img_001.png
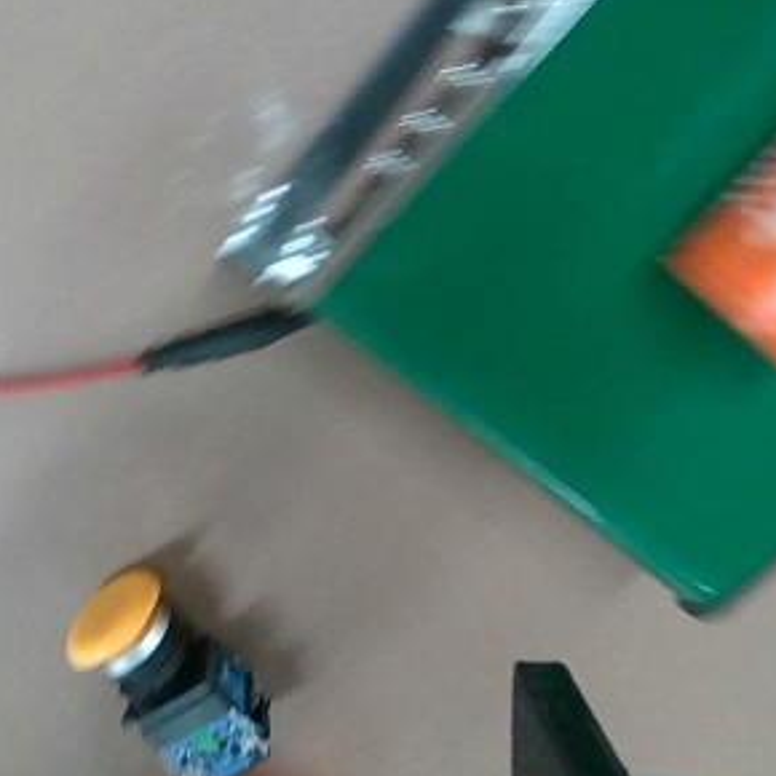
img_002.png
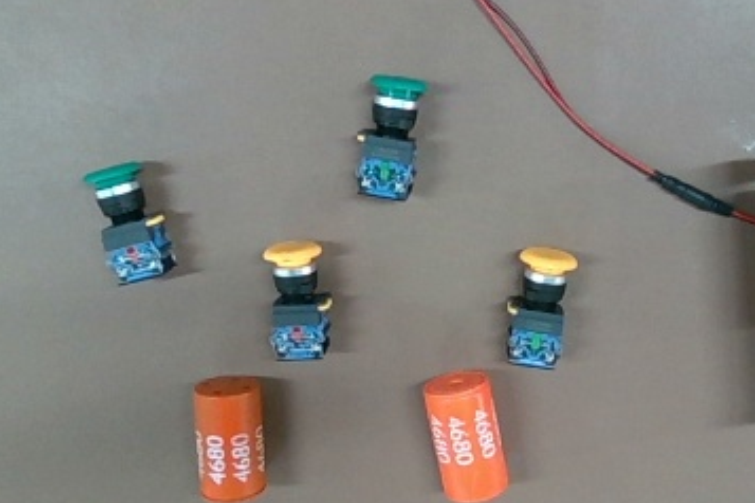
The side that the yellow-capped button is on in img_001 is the left.
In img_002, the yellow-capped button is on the right.
